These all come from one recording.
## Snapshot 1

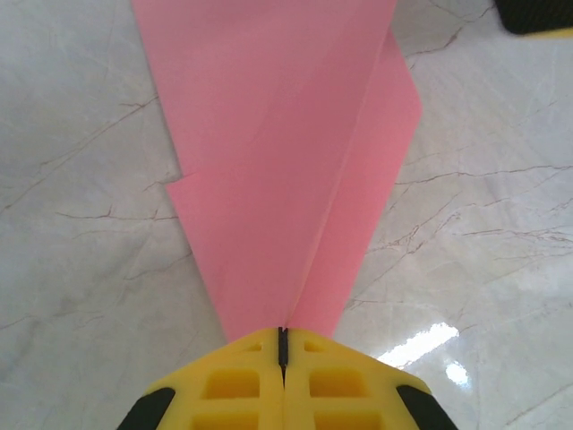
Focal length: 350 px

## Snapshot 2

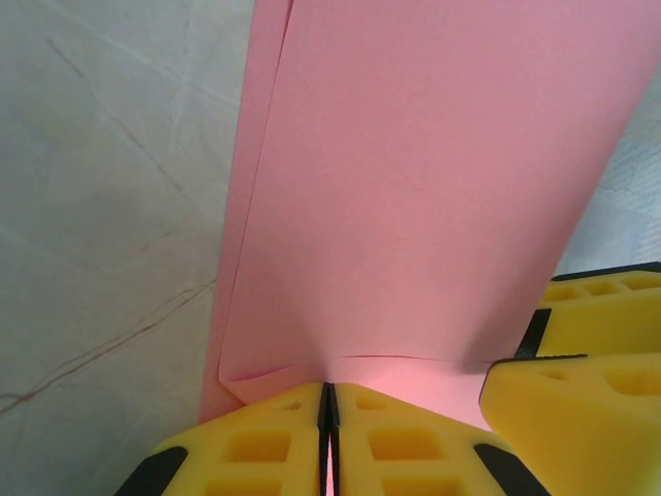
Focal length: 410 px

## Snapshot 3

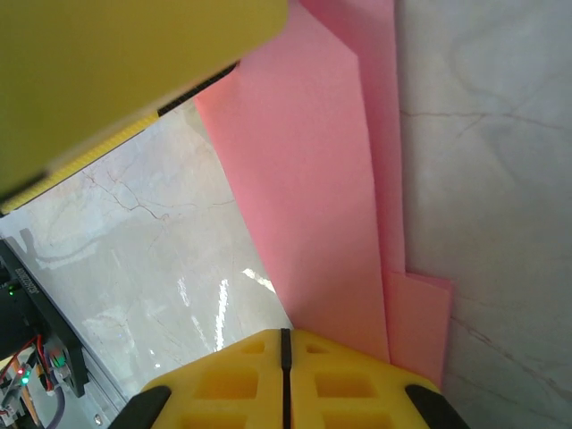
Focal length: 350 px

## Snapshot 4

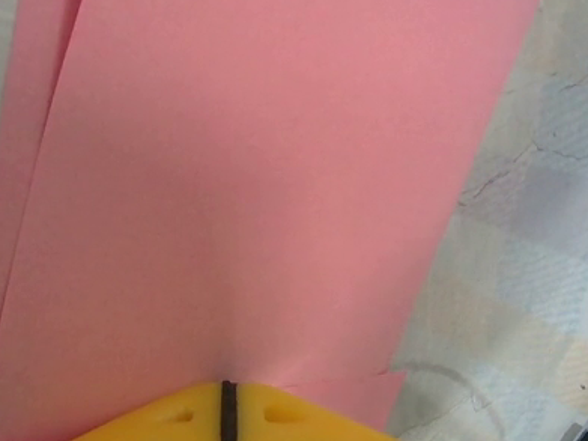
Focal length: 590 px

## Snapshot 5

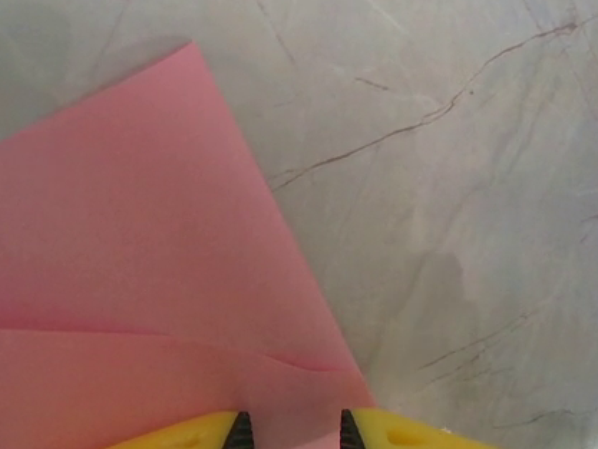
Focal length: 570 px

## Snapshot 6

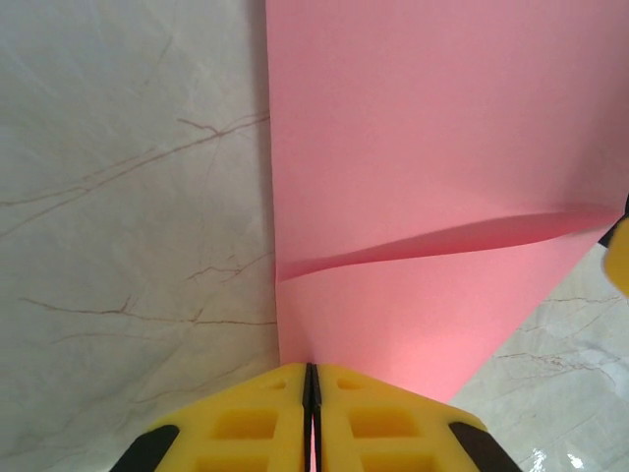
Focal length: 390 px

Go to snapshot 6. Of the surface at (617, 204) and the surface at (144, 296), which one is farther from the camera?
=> The surface at (617, 204) is more distant.
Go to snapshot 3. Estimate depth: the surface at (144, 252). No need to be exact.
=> Its depth is about 14 centimeters.
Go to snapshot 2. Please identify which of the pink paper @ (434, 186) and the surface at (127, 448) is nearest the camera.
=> The surface at (127, 448), I think.
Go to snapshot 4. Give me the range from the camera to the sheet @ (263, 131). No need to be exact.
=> Close to 8 centimeters.
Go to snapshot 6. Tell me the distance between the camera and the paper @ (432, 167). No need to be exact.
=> Roughly 9 centimeters.
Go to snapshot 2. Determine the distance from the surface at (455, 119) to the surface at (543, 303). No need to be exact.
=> Roughly 7 centimeters.
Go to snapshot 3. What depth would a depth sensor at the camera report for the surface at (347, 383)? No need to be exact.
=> The depth is 7 centimeters.
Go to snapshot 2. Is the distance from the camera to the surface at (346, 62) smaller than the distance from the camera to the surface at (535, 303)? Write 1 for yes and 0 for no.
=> 1
